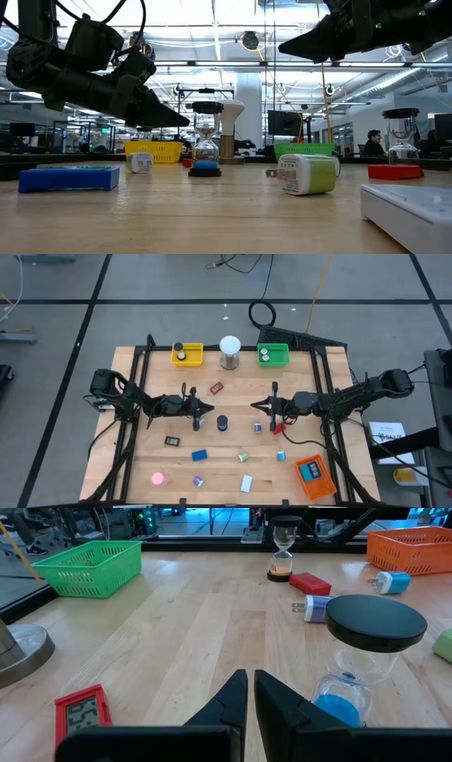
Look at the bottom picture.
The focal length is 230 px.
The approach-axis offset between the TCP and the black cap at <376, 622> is 10 millimetres.
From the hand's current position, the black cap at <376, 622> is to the right.
